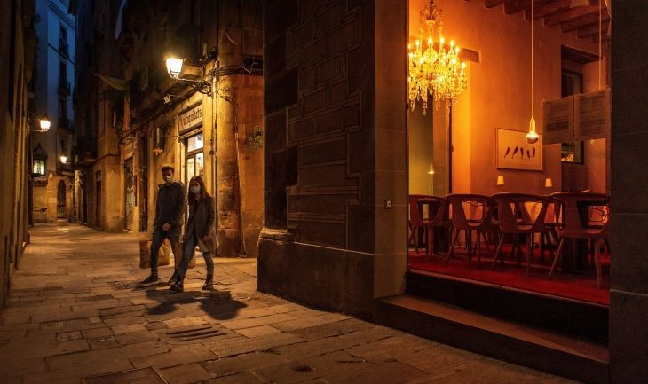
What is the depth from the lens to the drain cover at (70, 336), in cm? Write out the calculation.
Edge pixels: (56, 337), (81, 334)
True span across the view ≈ 26.3 cm
Apparent span = √((81 − 56)² + (337 − 334)²) = 25 px
Focal length ≈ 480 px
Depth = focal length × true span ÷ apparent span = 480 × 26.3 ÷ 25 = 505.0 cm
